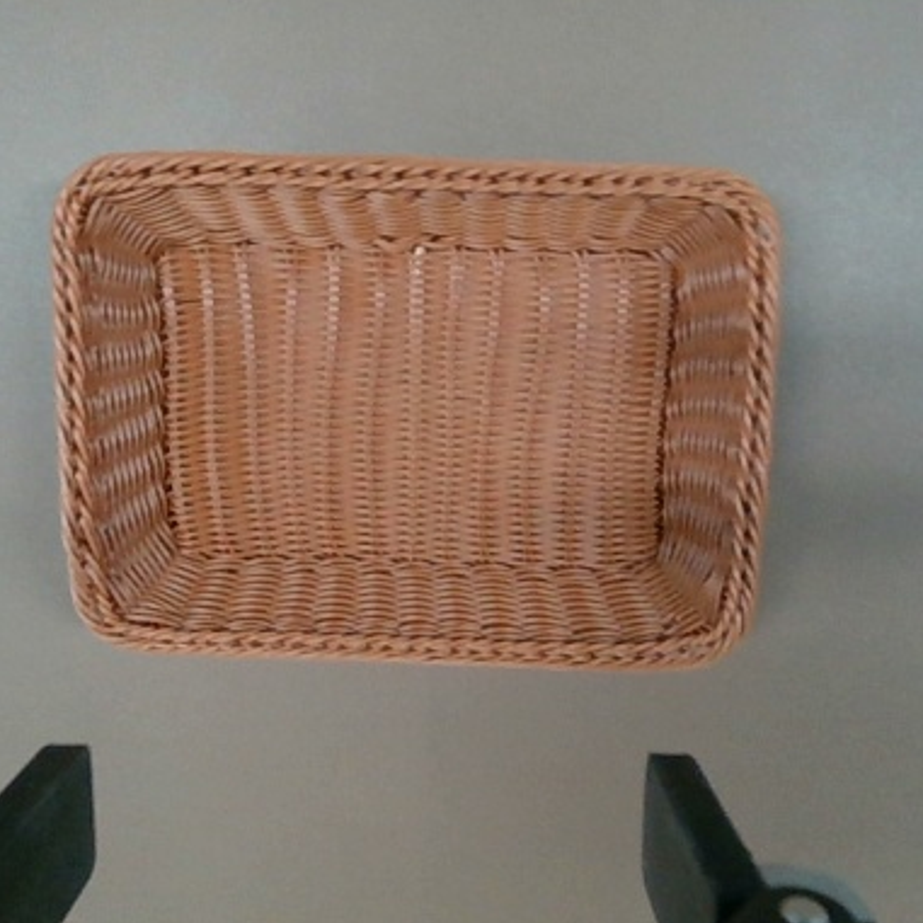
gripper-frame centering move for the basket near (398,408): left 7 millimeters and up 53 millimeters
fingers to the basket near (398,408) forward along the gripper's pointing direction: 357 millimeters
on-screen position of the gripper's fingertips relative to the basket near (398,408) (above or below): below
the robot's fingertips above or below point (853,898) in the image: above
